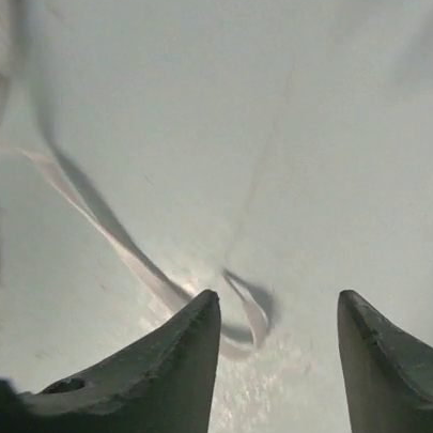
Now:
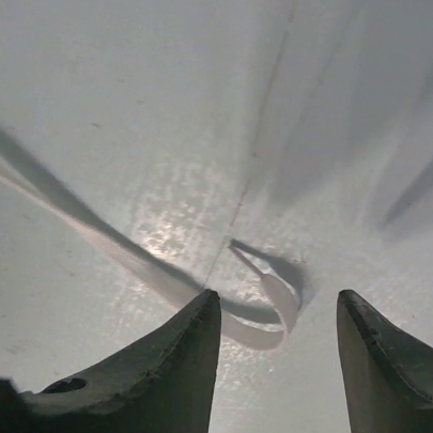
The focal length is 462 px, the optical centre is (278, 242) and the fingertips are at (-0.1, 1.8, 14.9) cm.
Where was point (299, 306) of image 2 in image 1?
[267, 329]
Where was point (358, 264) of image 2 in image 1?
[316, 294]
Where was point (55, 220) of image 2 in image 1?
[102, 241]
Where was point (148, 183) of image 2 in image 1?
[173, 222]
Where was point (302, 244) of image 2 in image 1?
[274, 275]
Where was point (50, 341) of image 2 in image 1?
[71, 347]
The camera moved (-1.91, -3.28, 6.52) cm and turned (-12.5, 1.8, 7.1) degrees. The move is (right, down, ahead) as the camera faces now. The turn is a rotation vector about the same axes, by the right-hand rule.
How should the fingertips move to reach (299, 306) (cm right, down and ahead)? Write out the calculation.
In image 1: (267, 329)
Lens distortion: small
Without the rotation = (267, 329) rotated by (12.5, -1.8, -7.1) degrees = (257, 229)
Disparity in y = 229 − 306 = -77 px
Pixels from centre = 229 − 242 = -13 px
Depth = (focal length × move down − pixels from centre × move ahead) ÷ disparity = (462 × (-3.28) − (-13) × 6.52) ÷ (-77) = (-1515.36 − (-84.76)) ÷ (-77) = -1430.6 ÷ (-77) = 18.6 cm
Right of the camera = (x − centre x) × depth ÷ focal length = (299 − 278) × 18.6 ÷ 462 = 0.8 cm
Down from the camera = (y − centre y) × depth ÷ focal length = (306 − 242) × 18.6 ÷ 462 = 2.6 cm
Offset = (right, down, depth) − fingertips = (0.8, 2.6, 18.6) − (-0.1, 1.8, 14.9) = (0.9, 0.8, 3.7) cm
If I closed now, would that point be between the fingertips? no
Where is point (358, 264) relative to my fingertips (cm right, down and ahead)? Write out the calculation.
In image 1: (316, 294)
Lens distortion: small
Without the rotation = (316, 294) rotated by (12.5, -1.8, -7.1) degrees = (301, 189)
Disparity in y = 189 − 264 = -75 px
Pixels from centre = 189 − 242 = -53 px
Depth = (focal length × move down − pixels from centre × move ahead) ÷ disparity = (462 × (-3.28) − (-53) × 6.52) ÷ (-75) = (-1515.36 − (-345.56)) ÷ (-75) = -1169.8 ÷ (-75) = 15.6 cm
Right of the camera = (x − centre x) × depth ÷ focal length = (358 − 278) × 15.6 ÷ 462 = 2.7 cm
Down from the camera = (y − centre y) × depth ÷ focal length = (264 − 242) × 15.6 ÷ 462 = 0.7 cm
Offset = (right, down, depth) − fingertips = (2.7, 0.7, 15.6) − (-0.1, 1.8, 14.9) = (2.8, -1.1, 0.7) cm
If I closed now, would that point be between the fingertips? maybe
